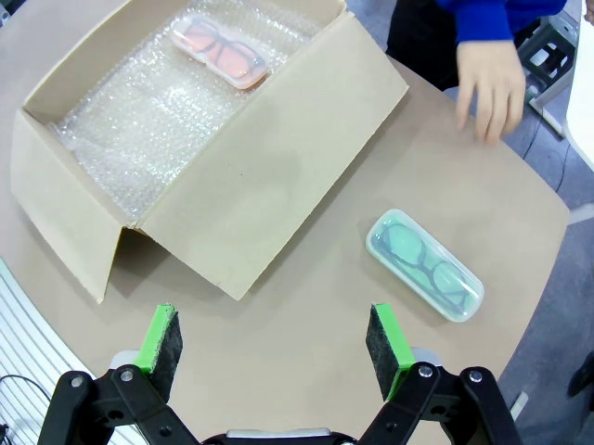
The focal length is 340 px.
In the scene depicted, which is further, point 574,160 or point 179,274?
point 574,160

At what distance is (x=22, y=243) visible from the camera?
1.232 feet

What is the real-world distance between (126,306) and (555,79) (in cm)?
199.9

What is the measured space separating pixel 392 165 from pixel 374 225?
9.0 centimetres

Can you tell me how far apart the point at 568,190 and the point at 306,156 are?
1.635 meters

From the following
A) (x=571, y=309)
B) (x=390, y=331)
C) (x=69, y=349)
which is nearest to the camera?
(x=390, y=331)

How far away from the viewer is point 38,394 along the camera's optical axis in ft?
1.107

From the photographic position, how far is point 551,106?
134.5 centimetres

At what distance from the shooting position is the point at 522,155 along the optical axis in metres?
1.299

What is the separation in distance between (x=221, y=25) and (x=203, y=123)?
16.7 cm

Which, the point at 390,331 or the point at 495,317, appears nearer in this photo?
the point at 390,331

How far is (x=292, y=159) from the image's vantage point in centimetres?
34.3

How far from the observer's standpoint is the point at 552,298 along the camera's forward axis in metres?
1.200

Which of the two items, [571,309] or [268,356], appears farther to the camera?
[571,309]

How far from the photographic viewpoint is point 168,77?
0.414 metres

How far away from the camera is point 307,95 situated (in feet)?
1.113

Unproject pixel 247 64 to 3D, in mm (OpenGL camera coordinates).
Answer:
(-65, 213, -398)

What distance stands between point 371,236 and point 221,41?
0.328 metres

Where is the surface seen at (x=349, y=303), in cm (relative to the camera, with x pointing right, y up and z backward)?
(6.0, -8.6, -37.8)

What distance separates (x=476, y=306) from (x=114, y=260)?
0.441 metres

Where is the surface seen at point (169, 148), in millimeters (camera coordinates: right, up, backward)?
(-160, 100, -393)

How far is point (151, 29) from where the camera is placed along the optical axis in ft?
1.356

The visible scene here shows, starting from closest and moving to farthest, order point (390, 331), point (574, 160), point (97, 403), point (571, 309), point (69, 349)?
point (97, 403), point (390, 331), point (69, 349), point (571, 309), point (574, 160)
